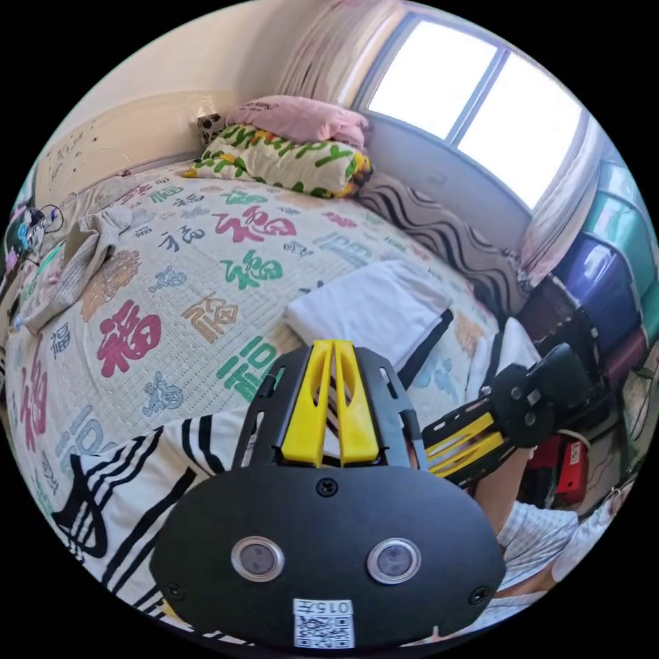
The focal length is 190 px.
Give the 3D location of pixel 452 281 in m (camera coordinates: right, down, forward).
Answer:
(0.497, -0.226, 0.688)

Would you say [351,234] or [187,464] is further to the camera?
[351,234]

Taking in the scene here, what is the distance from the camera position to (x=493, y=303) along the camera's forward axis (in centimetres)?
73.0

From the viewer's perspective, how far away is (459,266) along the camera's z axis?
2.549 feet

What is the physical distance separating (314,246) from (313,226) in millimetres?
129

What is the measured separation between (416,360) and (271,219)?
0.514m

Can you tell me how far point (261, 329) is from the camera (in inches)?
10.70

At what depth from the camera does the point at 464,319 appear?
52.7 cm

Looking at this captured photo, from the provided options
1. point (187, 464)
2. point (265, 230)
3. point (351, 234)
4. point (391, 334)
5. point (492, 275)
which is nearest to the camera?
point (187, 464)

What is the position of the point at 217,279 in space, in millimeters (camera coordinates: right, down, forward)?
(-202, -98, 296)

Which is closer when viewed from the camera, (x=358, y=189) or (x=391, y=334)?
(x=391, y=334)

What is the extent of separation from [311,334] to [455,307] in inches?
20.51

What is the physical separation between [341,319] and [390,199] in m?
0.871

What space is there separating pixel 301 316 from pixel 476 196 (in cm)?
129.9

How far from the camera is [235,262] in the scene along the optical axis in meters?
0.330

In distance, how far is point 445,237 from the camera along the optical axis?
75.5cm

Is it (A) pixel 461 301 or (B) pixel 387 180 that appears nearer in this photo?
(A) pixel 461 301

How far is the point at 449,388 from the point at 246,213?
677 millimetres

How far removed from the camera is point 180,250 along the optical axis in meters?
0.307

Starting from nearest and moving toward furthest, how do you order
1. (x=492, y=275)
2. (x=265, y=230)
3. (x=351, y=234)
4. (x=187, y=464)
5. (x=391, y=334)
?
1. (x=187, y=464)
2. (x=391, y=334)
3. (x=265, y=230)
4. (x=351, y=234)
5. (x=492, y=275)

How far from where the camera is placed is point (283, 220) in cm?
48.7

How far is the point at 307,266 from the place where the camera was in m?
0.385

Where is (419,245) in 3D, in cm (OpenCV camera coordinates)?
(40.9, -42.5, 79.5)
